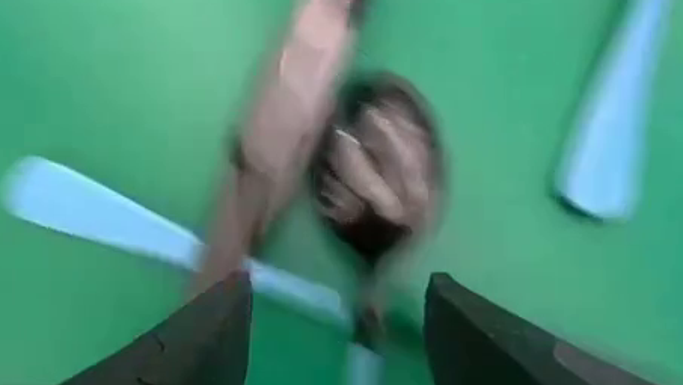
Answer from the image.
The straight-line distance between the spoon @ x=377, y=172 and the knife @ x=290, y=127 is 25 mm.
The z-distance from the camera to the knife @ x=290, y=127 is 123 mm.
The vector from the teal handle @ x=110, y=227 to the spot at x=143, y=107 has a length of 35 mm.
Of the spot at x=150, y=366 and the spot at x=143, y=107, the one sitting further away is the spot at x=143, y=107.
